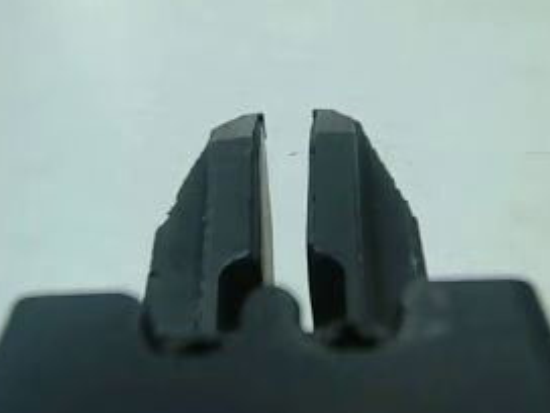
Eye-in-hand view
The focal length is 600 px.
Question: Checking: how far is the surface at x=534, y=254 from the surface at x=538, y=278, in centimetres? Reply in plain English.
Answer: The vector from the surface at x=534, y=254 to the surface at x=538, y=278 has a length of 1.2 centimetres.

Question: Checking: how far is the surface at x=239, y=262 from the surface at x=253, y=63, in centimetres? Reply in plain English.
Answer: The vector from the surface at x=239, y=262 to the surface at x=253, y=63 has a length of 27.6 centimetres.

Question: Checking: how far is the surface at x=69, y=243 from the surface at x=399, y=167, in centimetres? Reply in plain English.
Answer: The vector from the surface at x=69, y=243 to the surface at x=399, y=167 has a length of 14.3 centimetres.

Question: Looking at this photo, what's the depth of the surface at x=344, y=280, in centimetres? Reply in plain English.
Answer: The distance between the lens and the surface at x=344, y=280 is 7.8 centimetres.

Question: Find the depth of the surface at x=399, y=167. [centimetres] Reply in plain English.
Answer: The surface at x=399, y=167 lies at roughly 26.7 centimetres from the camera.

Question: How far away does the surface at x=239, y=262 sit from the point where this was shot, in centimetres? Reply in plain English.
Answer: Looking through the camera, the surface at x=239, y=262 is about 8.0 centimetres away.

